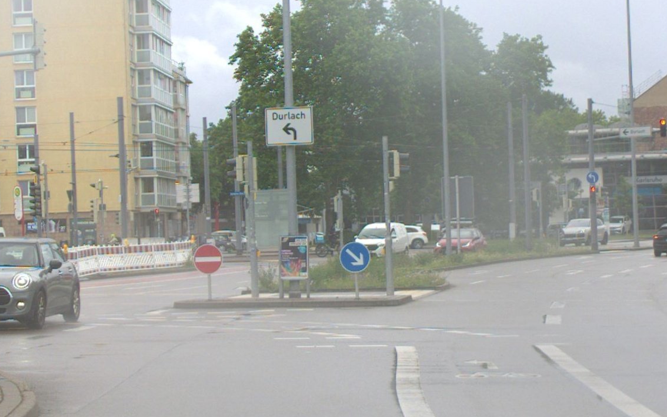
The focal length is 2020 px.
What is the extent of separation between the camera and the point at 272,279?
45.0 m

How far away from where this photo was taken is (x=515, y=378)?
2092 cm

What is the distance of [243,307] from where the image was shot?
40061 millimetres

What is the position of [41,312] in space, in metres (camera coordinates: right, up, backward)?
(-4.62, -1.63, -31.73)

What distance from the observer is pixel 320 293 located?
3993 centimetres

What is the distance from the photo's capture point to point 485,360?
2351 cm

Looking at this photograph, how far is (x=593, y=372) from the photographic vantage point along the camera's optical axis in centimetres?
2149

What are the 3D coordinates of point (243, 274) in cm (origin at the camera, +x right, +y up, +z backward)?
(-180, -131, -4019)

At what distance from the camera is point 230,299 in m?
39.7

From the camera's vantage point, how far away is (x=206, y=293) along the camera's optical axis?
1571 inches

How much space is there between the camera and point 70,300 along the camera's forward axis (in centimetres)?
3238

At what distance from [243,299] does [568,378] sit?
19.2m

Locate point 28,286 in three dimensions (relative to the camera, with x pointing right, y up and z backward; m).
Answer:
(-4.84, -1.22, -31.81)
